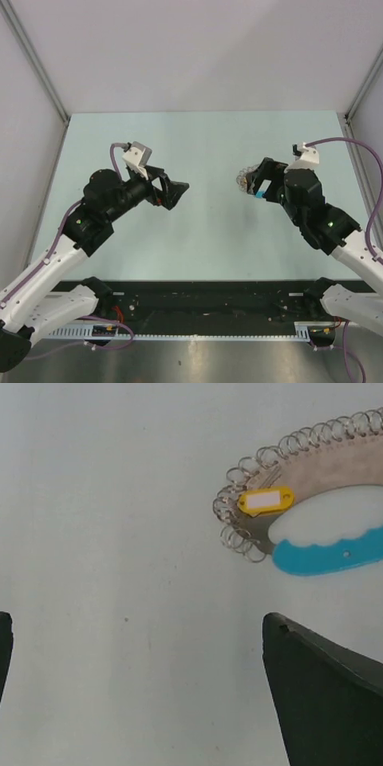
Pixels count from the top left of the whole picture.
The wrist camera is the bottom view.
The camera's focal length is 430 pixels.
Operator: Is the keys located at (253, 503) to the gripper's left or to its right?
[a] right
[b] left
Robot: a
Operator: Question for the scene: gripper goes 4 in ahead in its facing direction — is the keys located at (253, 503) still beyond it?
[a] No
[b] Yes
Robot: b
